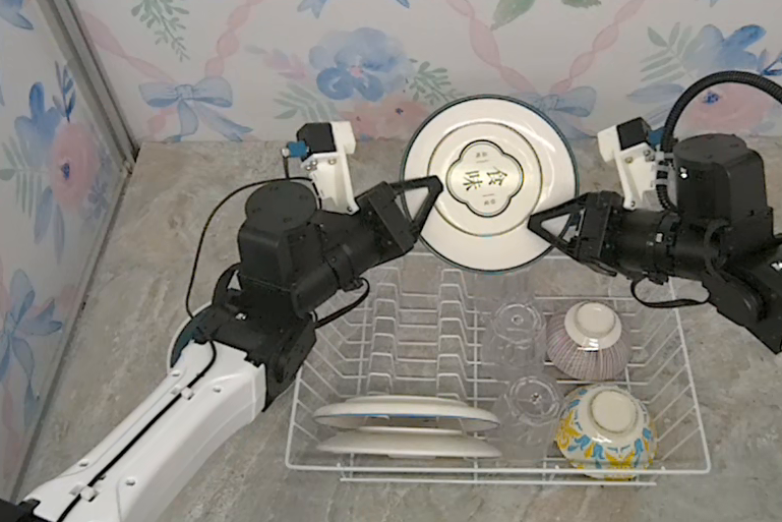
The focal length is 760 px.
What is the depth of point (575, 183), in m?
0.76
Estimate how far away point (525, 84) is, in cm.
117.0
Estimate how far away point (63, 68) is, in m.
1.08
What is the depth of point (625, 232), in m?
0.68
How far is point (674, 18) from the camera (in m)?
1.07
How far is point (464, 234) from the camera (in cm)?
76.0
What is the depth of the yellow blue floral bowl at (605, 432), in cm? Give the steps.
Actual span: about 10.6 cm
Edge pixels: (605, 384), (605, 479)
Span in pixels = 479 - 384 = 95 px
Distance = focal length * actual span / span in pixels = 760 * 10.6 / 95 = 84.8 cm
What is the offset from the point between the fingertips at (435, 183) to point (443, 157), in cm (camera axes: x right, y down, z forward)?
0.8, -2.6, -0.3
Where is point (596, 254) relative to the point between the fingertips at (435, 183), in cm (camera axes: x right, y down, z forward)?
14.2, 6.9, -10.3
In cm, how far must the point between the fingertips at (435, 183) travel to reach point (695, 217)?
26.3
